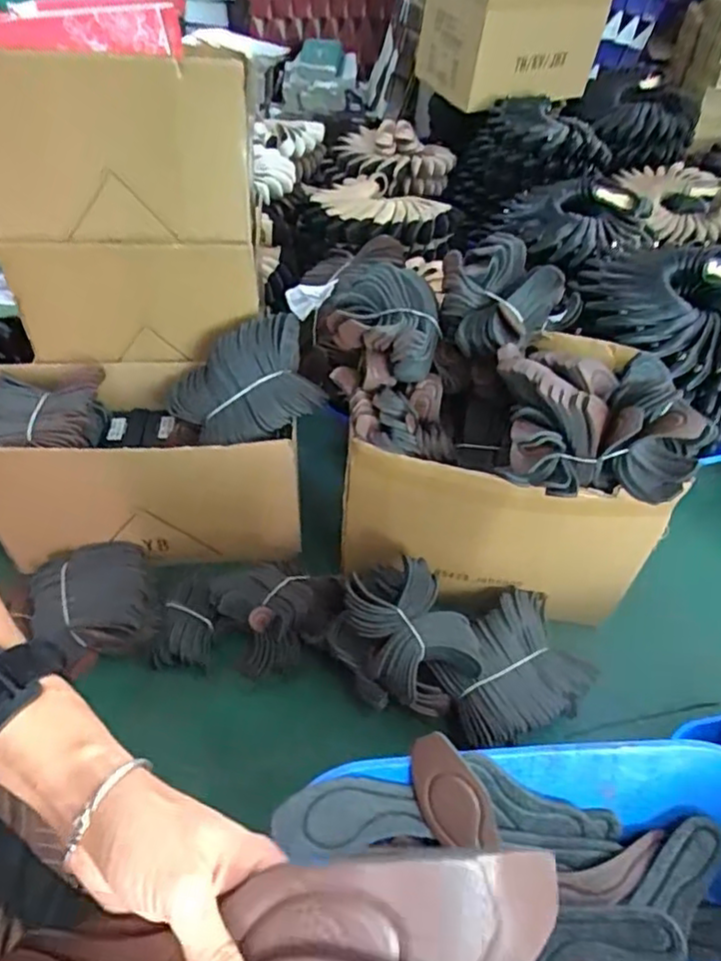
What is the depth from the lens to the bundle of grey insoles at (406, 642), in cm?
122.9
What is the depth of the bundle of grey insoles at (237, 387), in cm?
135.8
